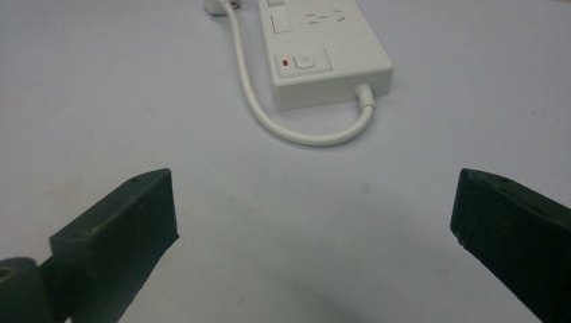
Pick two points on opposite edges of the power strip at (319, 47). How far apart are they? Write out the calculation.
True size ~ 8.4 cm
Edge pixels: (267, 56), (376, 39)
Size in pixels = sqrt((376 - 267)**2 + (56 - 39)**2) = 110 px
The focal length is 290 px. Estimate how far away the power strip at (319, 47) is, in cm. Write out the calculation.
Distance from the camera = focal length * true size / size in pixels = 290 * 8.4 / 110 = 22.1 cm
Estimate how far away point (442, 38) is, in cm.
25.7
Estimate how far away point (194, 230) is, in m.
0.166
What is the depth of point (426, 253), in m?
0.151
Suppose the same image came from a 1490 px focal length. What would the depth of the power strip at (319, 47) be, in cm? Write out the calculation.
Distance from the camera = focal length * true size / size in pixels = 1490 * 8.4 / 110 = 113.8 cm
